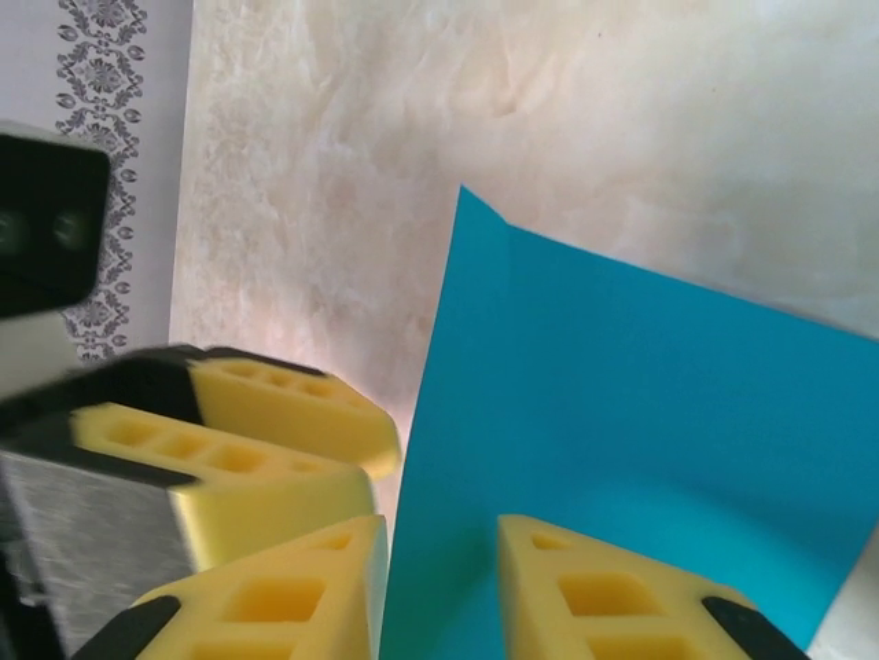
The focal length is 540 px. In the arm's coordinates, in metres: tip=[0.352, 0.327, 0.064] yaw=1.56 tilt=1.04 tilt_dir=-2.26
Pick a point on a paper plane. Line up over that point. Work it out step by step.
Paper plane: pixel (646, 414)
Going straight down, the gripper lands at: (620, 504)
Error right in the picture ≈ 0.008 m
Error up in the picture ≈ 0.021 m
Picture right, in the arm's axes = (cos(yaw), sin(yaw)) = (cos(1.56), sin(1.56)) = (0.011, 1.000)
Picture up, in the arm's axes = (-sin(yaw), cos(yaw)) = (-1.000, 0.011)
Move = error right * picture right + error up * picture up = 0.008 * (0.011, 1.000) + 0.021 * (-1.000, 0.011) = (-0.021, 0.008) m
Target = tip + move = (0.352, 0.327) + (-0.021, 0.008) = (0.331, 0.335) m
Distance to move = sqrt((-0.021)^2 + 0.008^2) = 0.022 m
Already lined up (within 0.02 m)? 0.022 >= 0.02, so no
